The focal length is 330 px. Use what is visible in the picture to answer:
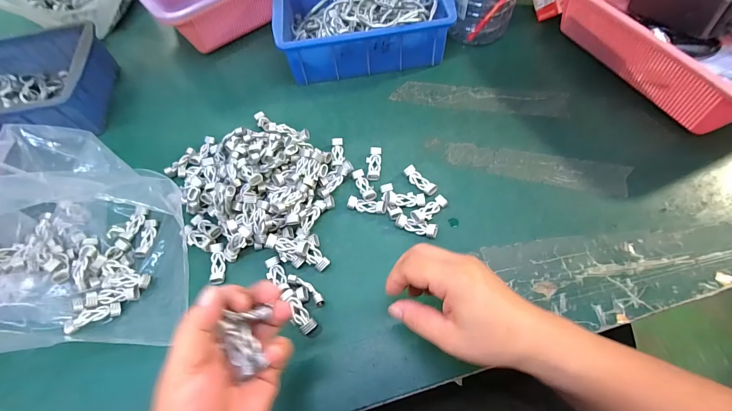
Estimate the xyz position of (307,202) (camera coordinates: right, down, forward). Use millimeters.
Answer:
(-65, -3, 369)

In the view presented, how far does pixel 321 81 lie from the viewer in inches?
19.18

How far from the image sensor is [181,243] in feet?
1.204

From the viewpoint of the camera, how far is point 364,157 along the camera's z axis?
1.361ft

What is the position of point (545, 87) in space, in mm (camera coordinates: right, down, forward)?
(244, -161, 446)

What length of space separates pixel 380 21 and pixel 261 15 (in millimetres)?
229

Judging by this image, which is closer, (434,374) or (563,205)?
(434,374)

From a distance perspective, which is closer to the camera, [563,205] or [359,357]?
[359,357]

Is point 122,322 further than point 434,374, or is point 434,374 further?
point 122,322

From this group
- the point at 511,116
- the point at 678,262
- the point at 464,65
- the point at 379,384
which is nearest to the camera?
the point at 379,384

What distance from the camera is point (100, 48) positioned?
49.0cm

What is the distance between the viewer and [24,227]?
0.377 m

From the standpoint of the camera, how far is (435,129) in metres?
0.428

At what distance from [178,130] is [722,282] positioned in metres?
0.645

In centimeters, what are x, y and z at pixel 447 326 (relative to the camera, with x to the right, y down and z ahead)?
(5.9, 8.7, 23.5)

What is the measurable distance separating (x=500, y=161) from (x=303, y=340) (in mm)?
299

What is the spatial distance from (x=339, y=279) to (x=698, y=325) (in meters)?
1.172

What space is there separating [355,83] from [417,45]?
0.100 meters

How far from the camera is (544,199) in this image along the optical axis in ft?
1.209

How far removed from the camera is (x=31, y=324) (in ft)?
1.065

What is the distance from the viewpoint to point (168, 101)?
1.619ft

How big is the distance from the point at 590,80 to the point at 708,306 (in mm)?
966

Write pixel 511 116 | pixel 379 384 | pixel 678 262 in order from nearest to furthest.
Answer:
pixel 379 384 → pixel 678 262 → pixel 511 116
